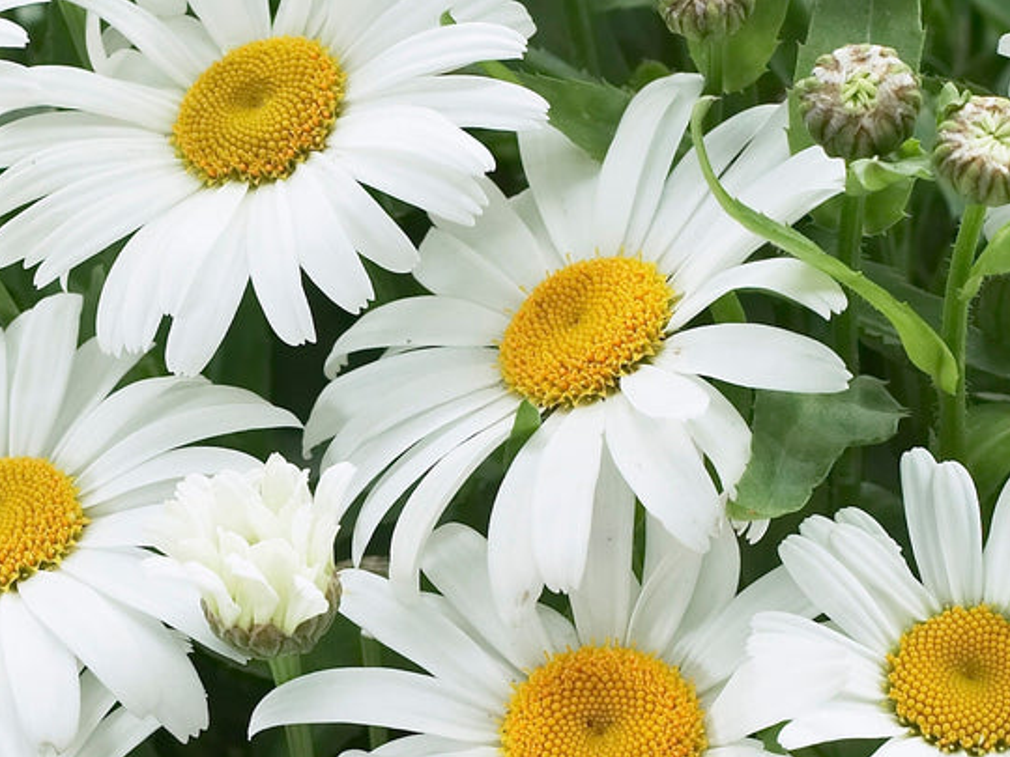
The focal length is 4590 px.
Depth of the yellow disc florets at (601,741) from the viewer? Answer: Somewhere near 55.5 cm.
